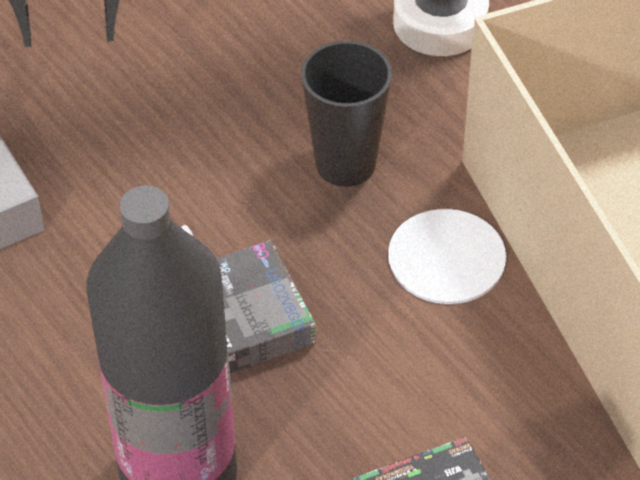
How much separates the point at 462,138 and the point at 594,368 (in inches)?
10.69

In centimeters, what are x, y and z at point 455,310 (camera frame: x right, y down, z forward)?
(10.8, 5.6, 144.1)

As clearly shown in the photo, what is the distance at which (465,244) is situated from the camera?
147.8 centimetres

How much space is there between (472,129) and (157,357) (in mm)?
437

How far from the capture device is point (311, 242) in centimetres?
148.5

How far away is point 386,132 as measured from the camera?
156.1cm

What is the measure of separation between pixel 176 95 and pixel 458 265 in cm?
30.8

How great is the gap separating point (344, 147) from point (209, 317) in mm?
354

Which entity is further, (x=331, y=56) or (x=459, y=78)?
(x=459, y=78)

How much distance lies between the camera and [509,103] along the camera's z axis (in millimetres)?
1388

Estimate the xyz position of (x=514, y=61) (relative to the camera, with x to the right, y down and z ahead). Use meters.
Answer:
(0.157, -0.144, 1.458)

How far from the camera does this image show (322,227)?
1.495 m

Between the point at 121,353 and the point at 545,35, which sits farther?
the point at 545,35

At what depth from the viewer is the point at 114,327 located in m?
1.144

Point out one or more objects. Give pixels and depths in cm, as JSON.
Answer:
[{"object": "box", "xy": [262, 307], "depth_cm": 141.0}, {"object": "bottle", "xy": [162, 347], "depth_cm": 115.0}]

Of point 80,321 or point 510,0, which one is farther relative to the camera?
point 510,0

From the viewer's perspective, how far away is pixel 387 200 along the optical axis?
151.3 cm

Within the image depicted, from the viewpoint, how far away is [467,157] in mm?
1524
